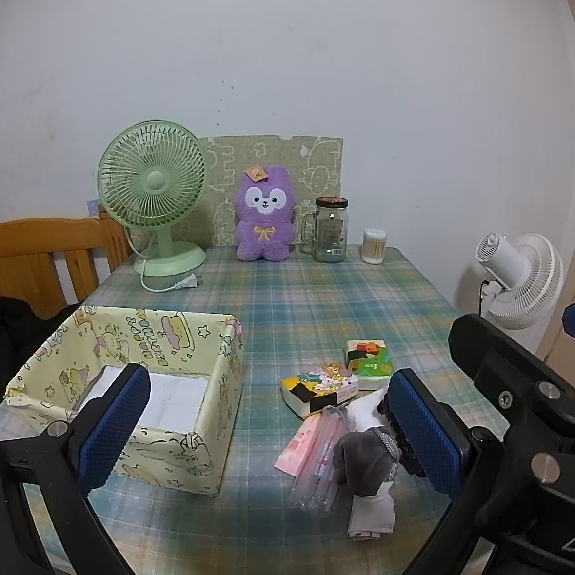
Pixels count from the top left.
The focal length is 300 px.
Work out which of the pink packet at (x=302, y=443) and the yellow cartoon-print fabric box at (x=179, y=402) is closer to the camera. pink packet
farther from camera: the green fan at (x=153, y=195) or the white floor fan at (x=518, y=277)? white floor fan
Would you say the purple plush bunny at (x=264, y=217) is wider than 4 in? Yes.
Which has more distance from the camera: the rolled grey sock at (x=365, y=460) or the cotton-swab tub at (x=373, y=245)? cotton-swab tub
